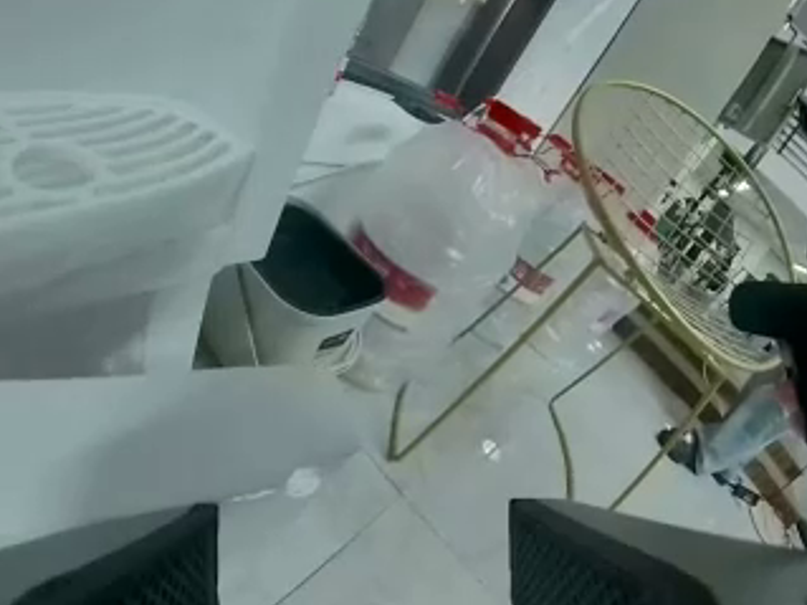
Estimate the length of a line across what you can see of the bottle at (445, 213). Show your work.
Actual size: about 51.8 cm
Opposite edges: (369, 385), (496, 98)
Apparent size = sqrt((496 - 369)^2 + (385 - 98)^2) = 314 px
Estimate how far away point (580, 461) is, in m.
0.832
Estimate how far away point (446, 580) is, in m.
0.494
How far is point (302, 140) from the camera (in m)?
0.137
